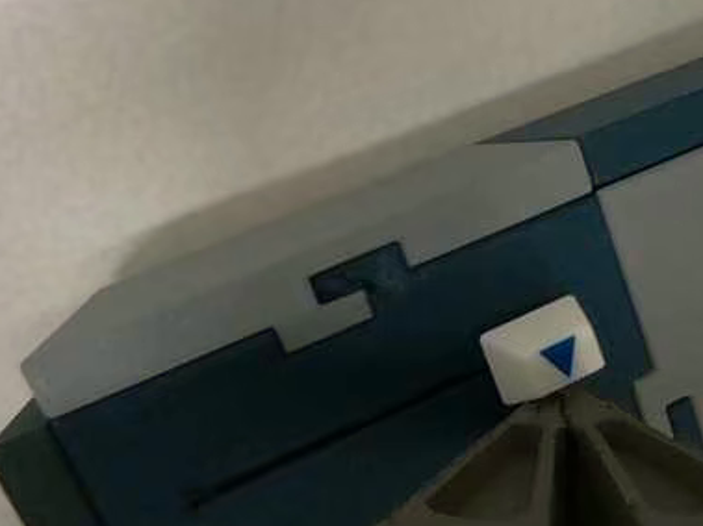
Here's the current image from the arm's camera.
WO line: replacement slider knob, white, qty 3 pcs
If I drew a straight line from the top slider located at <542, 360> to the surface at <650, 256>, how long would it be (inches)? Digits only.
1.4
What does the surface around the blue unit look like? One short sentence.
It is a plain, pale beige surface.
The top slider located at <542, 360> — depth (inches)? Digits only.
5.1
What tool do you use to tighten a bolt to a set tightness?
A torque wrench
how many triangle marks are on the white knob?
Just one
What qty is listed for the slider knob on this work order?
3 pcs
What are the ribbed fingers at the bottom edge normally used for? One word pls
Gripping
